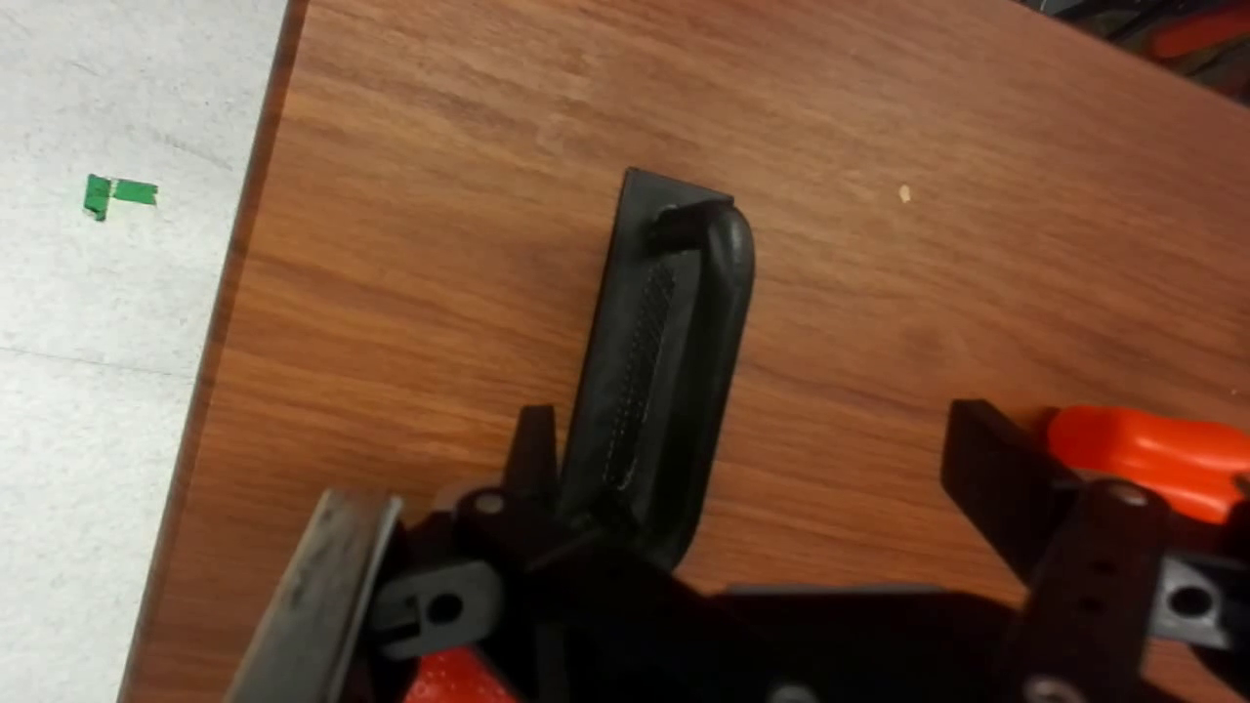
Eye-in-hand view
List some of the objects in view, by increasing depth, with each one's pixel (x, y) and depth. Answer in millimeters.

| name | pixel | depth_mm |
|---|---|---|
| orange plastic object | [1193, 465] | 230 |
| green tape piece | [98, 190] | 814 |
| green tape piece | [127, 190] | 823 |

